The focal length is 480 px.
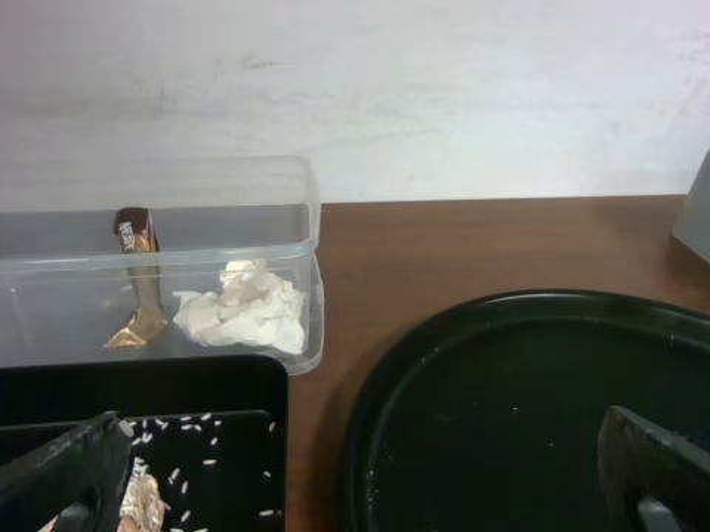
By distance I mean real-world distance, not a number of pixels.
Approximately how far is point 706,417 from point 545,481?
134mm

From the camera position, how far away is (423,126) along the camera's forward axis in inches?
23.40

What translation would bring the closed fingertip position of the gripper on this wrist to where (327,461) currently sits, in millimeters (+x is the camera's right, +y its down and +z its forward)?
(-18, 84, 193)

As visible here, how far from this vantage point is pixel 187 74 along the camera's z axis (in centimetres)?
54.4

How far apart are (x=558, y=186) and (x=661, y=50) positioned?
0.654 feet

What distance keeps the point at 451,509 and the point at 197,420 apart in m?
0.166

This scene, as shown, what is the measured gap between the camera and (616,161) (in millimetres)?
638

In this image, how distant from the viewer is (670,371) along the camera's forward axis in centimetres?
35.1

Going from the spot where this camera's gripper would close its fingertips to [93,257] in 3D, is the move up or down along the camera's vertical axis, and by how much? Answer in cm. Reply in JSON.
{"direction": "up", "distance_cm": 3.9}

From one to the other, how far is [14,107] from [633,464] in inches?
26.22

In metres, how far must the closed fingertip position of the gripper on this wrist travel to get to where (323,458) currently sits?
0.213

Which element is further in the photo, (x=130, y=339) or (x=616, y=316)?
(x=616, y=316)

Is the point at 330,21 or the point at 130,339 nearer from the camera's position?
the point at 130,339

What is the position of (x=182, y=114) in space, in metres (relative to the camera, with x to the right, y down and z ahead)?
(-0.201, -0.177, 0.564)

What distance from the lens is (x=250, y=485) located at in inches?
10.67

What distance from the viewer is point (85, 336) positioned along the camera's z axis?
0.332 metres

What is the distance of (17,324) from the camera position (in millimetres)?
314

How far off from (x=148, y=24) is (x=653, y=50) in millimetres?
590

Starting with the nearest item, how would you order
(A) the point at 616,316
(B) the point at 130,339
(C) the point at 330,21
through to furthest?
(B) the point at 130,339
(A) the point at 616,316
(C) the point at 330,21

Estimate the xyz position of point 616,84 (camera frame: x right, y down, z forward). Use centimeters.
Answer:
(32.8, -22.8, 59.1)

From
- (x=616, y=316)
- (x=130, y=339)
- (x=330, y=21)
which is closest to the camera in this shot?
(x=130, y=339)

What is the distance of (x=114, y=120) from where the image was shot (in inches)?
22.04

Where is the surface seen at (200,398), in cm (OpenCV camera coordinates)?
(-9.9, 8.5, 31.1)

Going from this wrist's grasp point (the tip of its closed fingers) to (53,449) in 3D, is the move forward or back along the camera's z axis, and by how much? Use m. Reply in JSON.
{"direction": "back", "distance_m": 0.019}

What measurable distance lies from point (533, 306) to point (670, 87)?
0.413 metres

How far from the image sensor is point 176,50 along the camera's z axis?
1.744 ft

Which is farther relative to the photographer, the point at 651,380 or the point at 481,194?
the point at 481,194
